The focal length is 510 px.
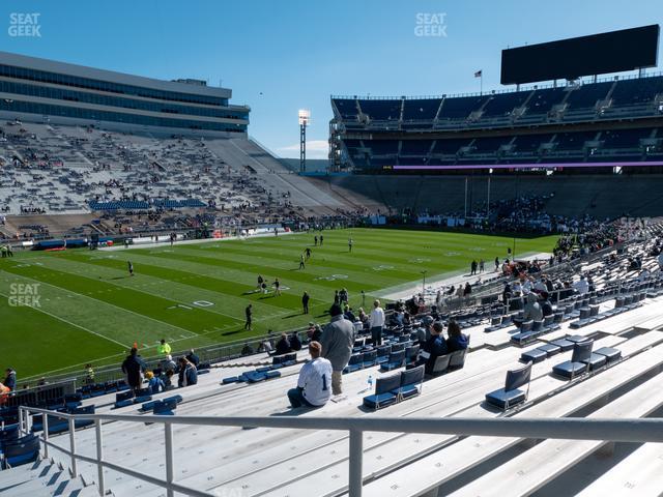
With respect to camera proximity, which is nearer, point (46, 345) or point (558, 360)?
point (558, 360)

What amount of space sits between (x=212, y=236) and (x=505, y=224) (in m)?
33.8

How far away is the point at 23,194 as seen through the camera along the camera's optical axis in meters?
57.2

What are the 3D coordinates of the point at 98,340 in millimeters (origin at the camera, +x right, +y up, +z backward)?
(-9587, -3779, -21094)

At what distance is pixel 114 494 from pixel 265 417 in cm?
340

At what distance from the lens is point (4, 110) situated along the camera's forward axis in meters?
73.8

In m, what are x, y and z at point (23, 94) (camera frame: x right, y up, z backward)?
(-45.36, 22.64, -75.31)

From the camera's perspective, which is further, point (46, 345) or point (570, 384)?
point (46, 345)

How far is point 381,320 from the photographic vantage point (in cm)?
1591

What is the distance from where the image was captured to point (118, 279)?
3259 centimetres

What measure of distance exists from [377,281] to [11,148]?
193 ft

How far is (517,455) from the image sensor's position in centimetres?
457

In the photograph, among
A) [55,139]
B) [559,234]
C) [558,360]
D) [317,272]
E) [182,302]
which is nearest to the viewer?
[558,360]

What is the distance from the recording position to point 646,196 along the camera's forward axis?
60.7 meters

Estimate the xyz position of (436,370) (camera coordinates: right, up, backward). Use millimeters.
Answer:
(1674, -1938, -8148)

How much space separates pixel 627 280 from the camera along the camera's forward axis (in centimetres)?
2064

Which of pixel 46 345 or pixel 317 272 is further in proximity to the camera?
pixel 317 272

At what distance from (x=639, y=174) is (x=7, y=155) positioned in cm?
8083

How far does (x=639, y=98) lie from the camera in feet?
231

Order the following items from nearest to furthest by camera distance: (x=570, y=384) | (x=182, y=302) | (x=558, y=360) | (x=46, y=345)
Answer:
1. (x=570, y=384)
2. (x=558, y=360)
3. (x=46, y=345)
4. (x=182, y=302)

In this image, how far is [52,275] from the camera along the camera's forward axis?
33.8 m

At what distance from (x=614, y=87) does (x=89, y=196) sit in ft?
241

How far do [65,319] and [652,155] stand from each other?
69136 mm
